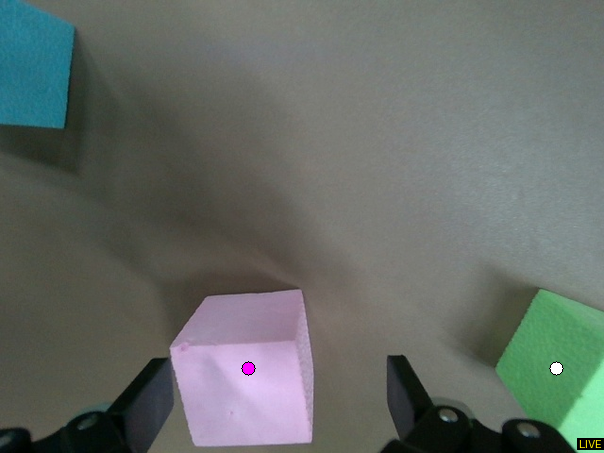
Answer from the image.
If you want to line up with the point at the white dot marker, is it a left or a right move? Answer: right
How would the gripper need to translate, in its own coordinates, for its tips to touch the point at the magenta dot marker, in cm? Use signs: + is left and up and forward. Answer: 1.6, -0.9, 1.1
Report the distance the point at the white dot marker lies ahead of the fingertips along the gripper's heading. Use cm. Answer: 1.1
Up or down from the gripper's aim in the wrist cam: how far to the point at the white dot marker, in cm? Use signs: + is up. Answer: -1.1
